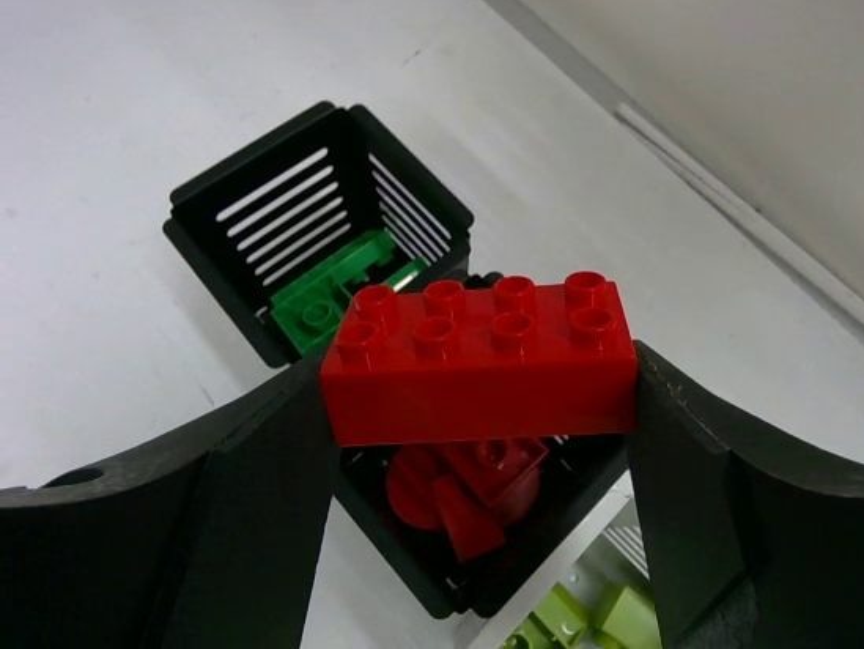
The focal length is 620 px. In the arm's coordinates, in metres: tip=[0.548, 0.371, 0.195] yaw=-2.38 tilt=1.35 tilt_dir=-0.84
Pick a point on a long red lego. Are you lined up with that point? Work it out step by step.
Long red lego: at (449, 361)
Where the gripper would land, going straight down: (485, 355)
Error right in the image ≈ -0.009 m
Error up in the image ≈ -0.009 m
Image right, in the arm's axes = (cos(yaw), sin(yaw)) = (cos(-2.38), sin(-2.38)) = (-0.724, -0.690)
Image up, in the arm's axes = (-sin(yaw), cos(yaw)) = (0.690, -0.724)
Move = error right · image right + error up · image up = -0.009 · (-0.724, -0.690) + (-0.009) · (0.690, -0.724) = (0.000, 0.013) m
Target = tip + move = (0.548, 0.371) + (0.000, 0.013) = (0.548, 0.384) m
Distance to move = √(0.000² + 0.013²) = 0.013 m
Lined up (within 0.02 m)? 0.013 < 0.02, so yes
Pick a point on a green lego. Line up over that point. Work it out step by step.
Green lego: at (624, 618)
Where the gripper would land, going straight down: (485, 355)
Error right in the image ≈ 0.066 m
Error up in the image ≈ -0.060 m
Image right, in the arm's axes = (cos(yaw), sin(yaw)) = (cos(-2.38), sin(-2.38)) = (-0.724, -0.690)
Image up, in the arm's axes = (-sin(yaw), cos(yaw)) = (0.690, -0.724)
Move = error right · image right + error up · image up = 0.066 · (-0.724, -0.690) + (-0.060) · (0.690, -0.724) = (-0.089, -0.002) m
Target = tip + move = (0.548, 0.371) + (-0.089, -0.002) = (0.459, 0.369) m
Distance to move = √((-0.089)² + (-0.002)²) = 0.089 m
Lined up to begin with (within 0.02 m)? 0.089 ≥ 0.02, so no
